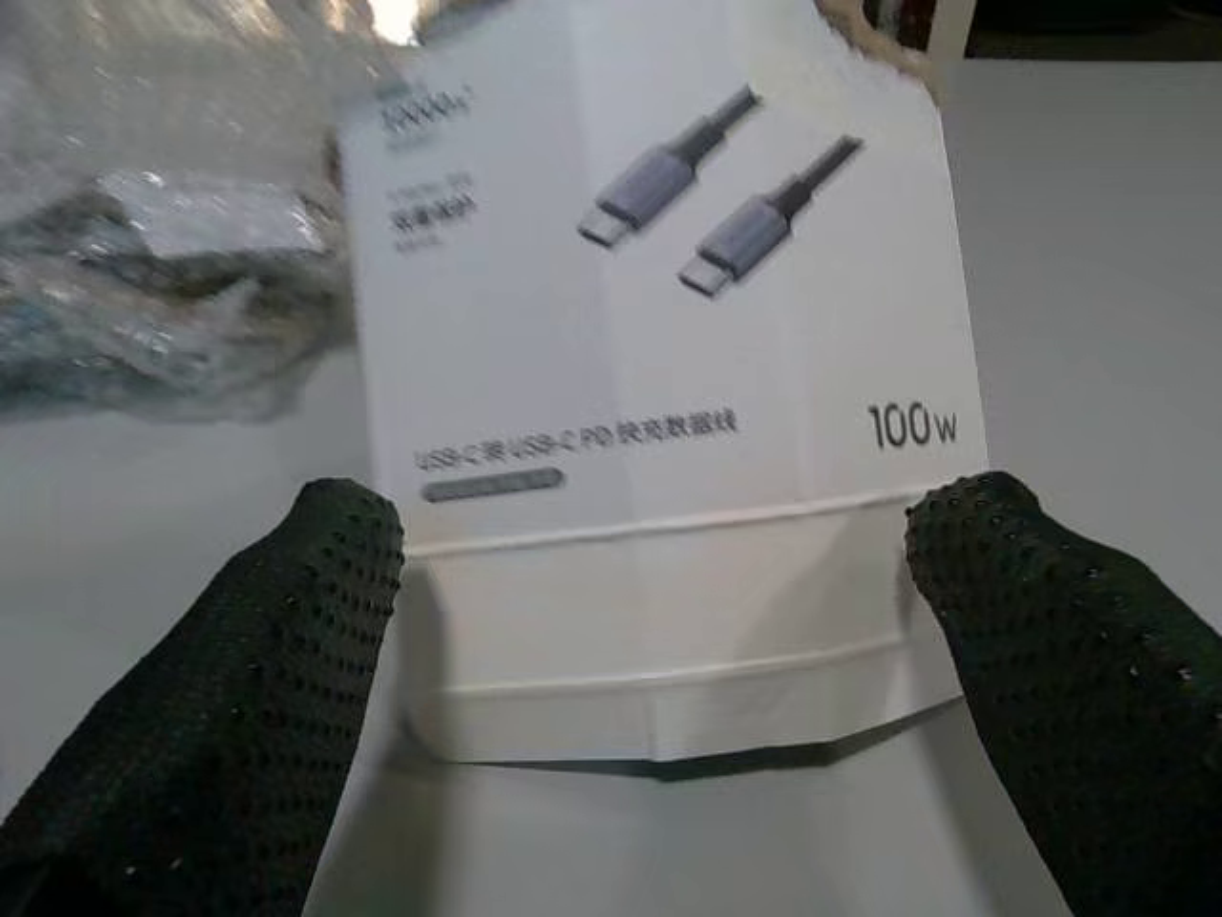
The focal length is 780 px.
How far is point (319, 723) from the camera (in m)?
0.072
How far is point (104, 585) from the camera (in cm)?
13.7
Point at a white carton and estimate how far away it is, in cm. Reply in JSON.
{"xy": [652, 476], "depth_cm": 10.4}
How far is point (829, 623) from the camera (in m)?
0.106
